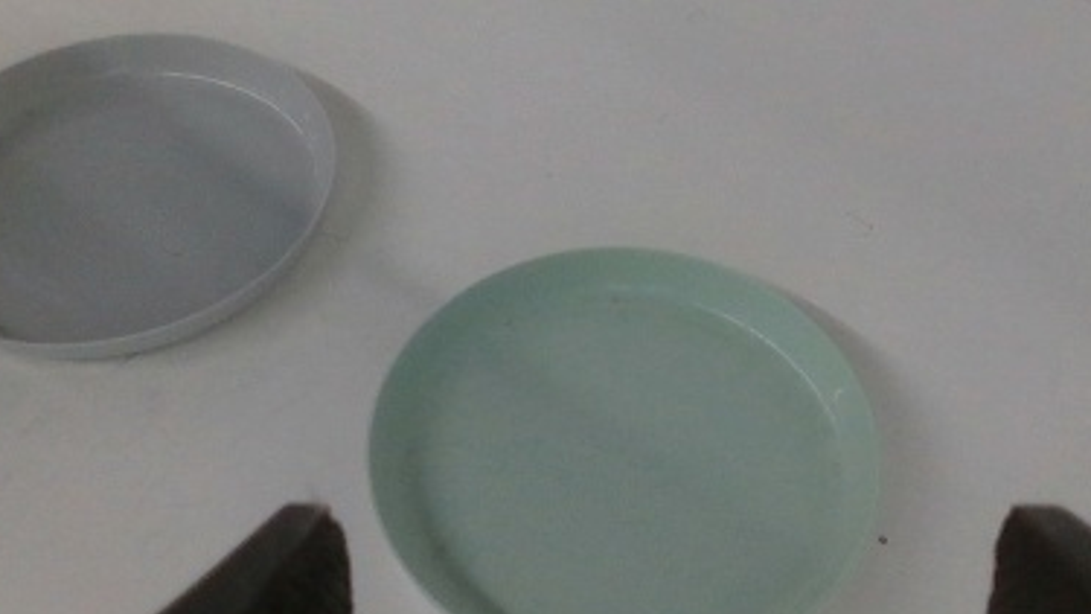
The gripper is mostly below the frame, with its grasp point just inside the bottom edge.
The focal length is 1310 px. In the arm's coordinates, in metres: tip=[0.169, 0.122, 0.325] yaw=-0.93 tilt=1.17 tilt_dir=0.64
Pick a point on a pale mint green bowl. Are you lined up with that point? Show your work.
Pale mint green bowl: pixel (624, 452)
Going straight down, the gripper lands: below the image
Gap right in the image: about -0.002 m
Gap up in the image: about 0.242 m
Image right, in the arm's axes = (cos(yaw), sin(yaw)) = (cos(-0.93), sin(-0.93)) = (0.598, -0.802)
Image up, in the arm's axes = (-sin(yaw), cos(yaw)) = (0.802, 0.598)
Move = gap right * image right + gap up * image up = -0.002 * (0.598, -0.802) + 0.242 * (0.802, 0.598) = (0.193, 0.146) m
Target = tip + move = (0.169, 0.122) + (0.193, 0.146) = (0.362, 0.268) m
Length of the move = sqrt(0.193^2 + 0.146^2) = 0.242 m
Lined up (within 0.02 m)? 0.242 >= 0.02, so no
